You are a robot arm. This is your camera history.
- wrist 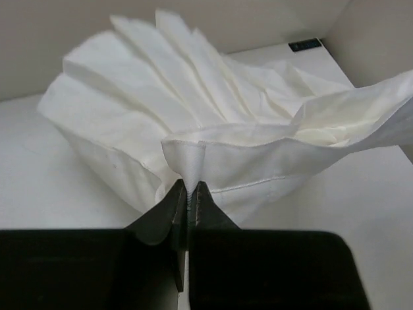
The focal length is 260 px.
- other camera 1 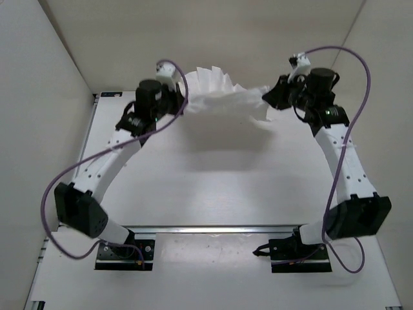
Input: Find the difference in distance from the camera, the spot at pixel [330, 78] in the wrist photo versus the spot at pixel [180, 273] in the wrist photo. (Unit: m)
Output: 0.554 meters.
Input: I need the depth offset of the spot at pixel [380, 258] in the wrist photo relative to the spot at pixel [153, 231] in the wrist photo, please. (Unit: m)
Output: 0.400 meters.
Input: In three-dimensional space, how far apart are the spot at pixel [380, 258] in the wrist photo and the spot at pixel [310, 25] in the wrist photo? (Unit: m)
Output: 0.563 meters.
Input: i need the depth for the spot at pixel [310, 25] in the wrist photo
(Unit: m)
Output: 0.670 meters.
